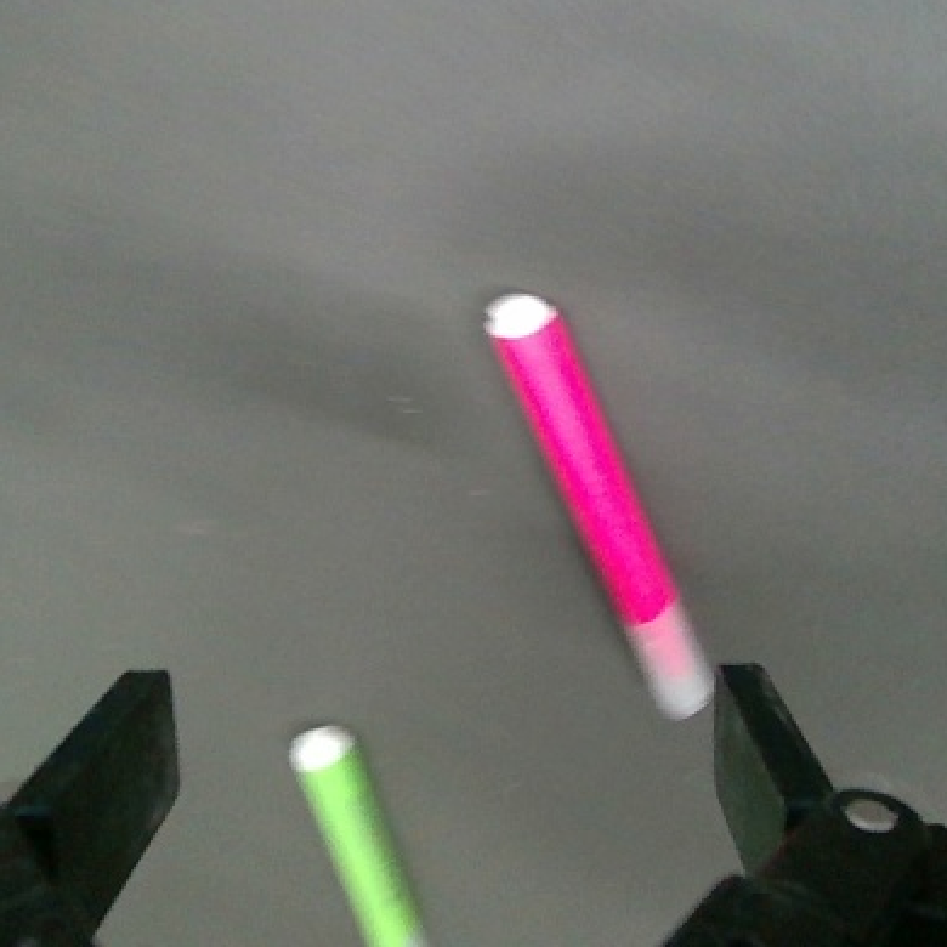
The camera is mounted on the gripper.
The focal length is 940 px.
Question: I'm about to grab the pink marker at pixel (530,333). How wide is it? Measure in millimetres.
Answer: I'd say 17 millimetres.

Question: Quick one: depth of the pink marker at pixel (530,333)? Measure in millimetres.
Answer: 232 millimetres, roughly.

